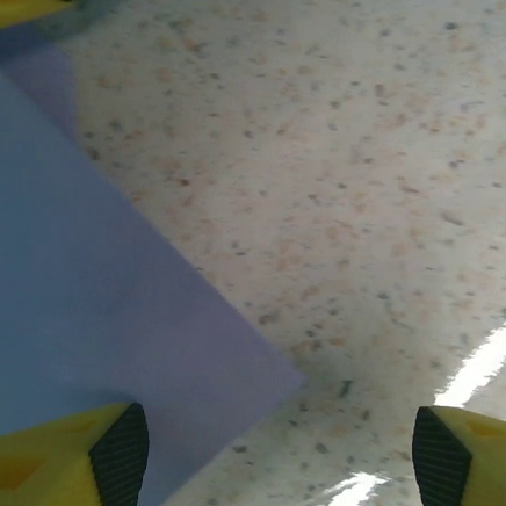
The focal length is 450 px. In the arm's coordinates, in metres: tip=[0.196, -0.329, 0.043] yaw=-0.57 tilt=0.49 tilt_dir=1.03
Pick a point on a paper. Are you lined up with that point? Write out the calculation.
Paper: at (49, 305)
Where the gripper would land: (280, 396)
Gap right in the picture ≈ -0.058 m
Gap up in the picture ≈ 0.024 m
Picture right, in the arm's axes = (cos(yaw), sin(yaw)) = (cos(-0.57), sin(-0.57)) = (0.842, -0.540)
Picture up, in the arm's axes = (-sin(yaw), cos(yaw)) = (0.540, 0.842)
Move = gap right × picture right + gap up × picture up = -0.058 × (0.842, -0.540) + 0.024 × (0.540, 0.842) = (-0.036, 0.052) m
Target = tip + move = (0.196, -0.329) + (-0.036, 0.052) = (0.160, -0.277) m
Distance to move = √((-0.036)² + 0.052²) = 0.063 m
Lined up (within 0.02 m)? 0.063 ≥ 0.02, so no
